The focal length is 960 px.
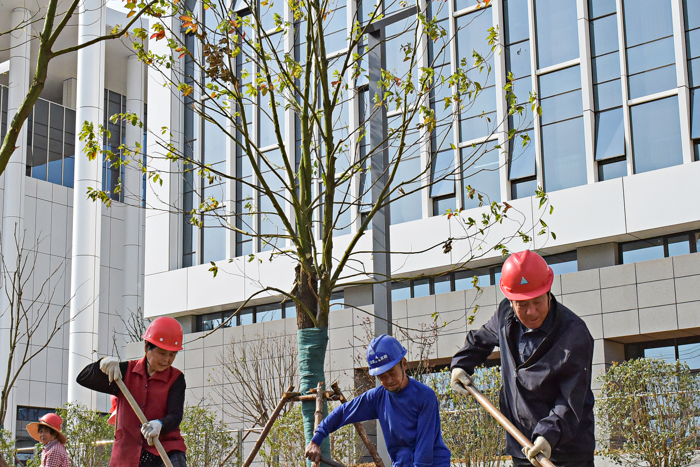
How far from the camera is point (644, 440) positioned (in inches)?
638

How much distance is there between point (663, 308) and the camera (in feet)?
74.2

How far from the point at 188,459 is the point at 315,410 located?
13197 millimetres

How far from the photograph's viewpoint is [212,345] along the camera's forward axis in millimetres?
30738

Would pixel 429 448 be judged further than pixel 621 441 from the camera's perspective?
No

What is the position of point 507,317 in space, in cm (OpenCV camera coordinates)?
(84, 45, 507)

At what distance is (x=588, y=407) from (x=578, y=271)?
782 inches

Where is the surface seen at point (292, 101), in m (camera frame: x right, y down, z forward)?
(-0.52, -1.19, 8.79)

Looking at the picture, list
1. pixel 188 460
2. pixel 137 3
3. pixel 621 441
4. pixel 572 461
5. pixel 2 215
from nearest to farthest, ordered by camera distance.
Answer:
pixel 572 461 < pixel 137 3 < pixel 621 441 < pixel 188 460 < pixel 2 215

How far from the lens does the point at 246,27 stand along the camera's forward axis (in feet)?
81.6

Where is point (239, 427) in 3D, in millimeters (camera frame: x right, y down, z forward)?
(-3337, 5875, 28866)

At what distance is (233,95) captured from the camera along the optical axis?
849 cm

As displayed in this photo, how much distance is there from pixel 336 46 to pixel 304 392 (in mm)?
22209

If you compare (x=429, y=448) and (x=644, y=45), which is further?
(x=644, y=45)

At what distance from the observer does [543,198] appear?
8.84 m

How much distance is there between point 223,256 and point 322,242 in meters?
21.8

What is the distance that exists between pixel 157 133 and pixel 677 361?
75.7 feet

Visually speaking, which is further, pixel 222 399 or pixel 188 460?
pixel 222 399

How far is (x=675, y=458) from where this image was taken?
51.9 feet

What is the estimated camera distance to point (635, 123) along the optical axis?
23.5 metres

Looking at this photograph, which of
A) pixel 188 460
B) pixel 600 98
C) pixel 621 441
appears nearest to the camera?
pixel 621 441

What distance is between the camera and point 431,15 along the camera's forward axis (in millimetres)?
11595

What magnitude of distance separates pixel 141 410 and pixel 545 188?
1920 centimetres
